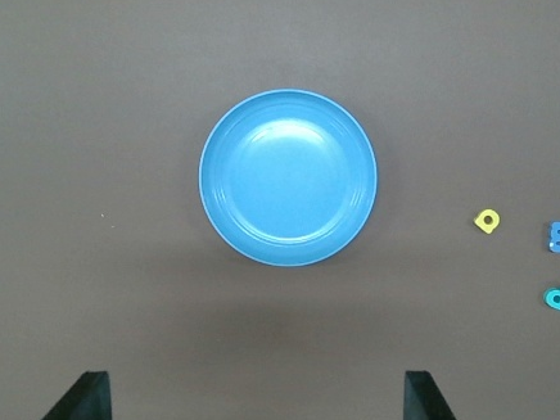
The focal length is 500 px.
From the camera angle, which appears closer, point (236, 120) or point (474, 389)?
point (236, 120)

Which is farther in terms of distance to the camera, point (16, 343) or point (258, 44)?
point (16, 343)

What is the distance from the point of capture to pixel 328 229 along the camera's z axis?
57.1cm

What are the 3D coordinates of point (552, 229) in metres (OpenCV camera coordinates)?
(0.318, 0.022, 0.571)

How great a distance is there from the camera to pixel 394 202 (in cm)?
57.6

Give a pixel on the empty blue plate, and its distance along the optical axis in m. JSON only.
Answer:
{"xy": [287, 176], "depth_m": 0.570}

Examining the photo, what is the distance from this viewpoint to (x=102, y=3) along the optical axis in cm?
55.5

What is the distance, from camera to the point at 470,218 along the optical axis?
57.6cm

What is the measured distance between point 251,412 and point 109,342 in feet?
0.63

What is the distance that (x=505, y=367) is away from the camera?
0.60 metres

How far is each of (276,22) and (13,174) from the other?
0.35 metres

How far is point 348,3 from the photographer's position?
547mm

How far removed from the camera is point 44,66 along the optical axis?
1.861 ft

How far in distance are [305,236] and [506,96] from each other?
280mm

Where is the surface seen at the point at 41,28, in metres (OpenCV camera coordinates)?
(-0.271, -0.206, 0.562)

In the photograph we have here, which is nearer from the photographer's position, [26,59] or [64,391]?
[26,59]

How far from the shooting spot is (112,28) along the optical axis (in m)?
0.56

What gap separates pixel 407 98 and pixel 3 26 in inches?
18.42
